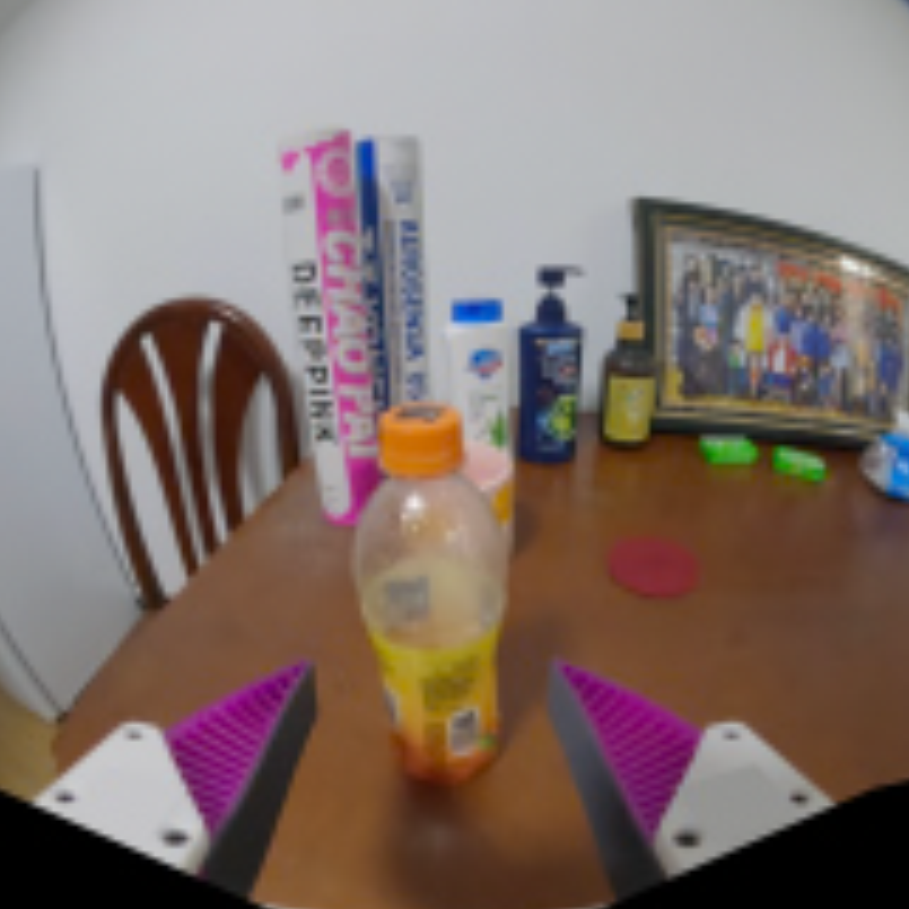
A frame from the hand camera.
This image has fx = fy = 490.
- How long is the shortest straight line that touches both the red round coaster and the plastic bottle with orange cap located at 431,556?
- about 0.205 m
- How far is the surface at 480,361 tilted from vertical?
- about 1°
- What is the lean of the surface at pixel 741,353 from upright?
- about 11°
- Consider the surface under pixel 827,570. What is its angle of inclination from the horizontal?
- about 0°
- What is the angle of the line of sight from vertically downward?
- about 66°
